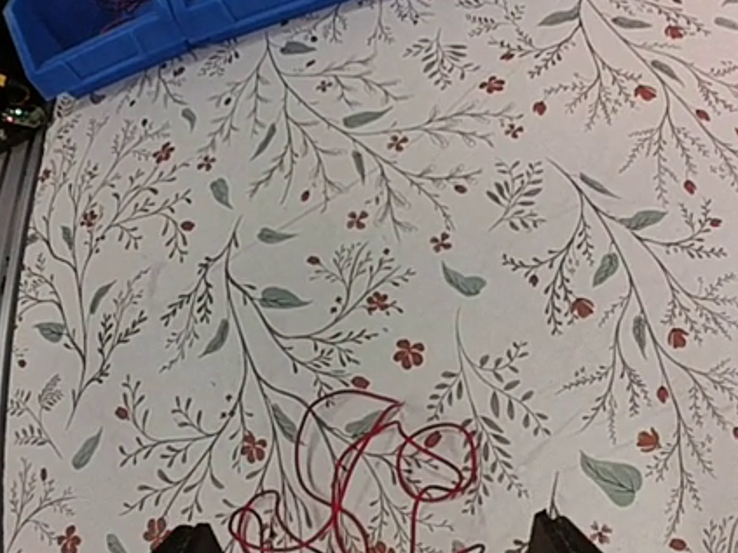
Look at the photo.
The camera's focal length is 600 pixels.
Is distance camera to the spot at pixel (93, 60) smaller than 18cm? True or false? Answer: false
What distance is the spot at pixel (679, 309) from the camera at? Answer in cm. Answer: 28.1cm
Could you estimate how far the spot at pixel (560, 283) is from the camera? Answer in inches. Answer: 12.0in
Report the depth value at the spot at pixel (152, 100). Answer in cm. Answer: 47.0cm
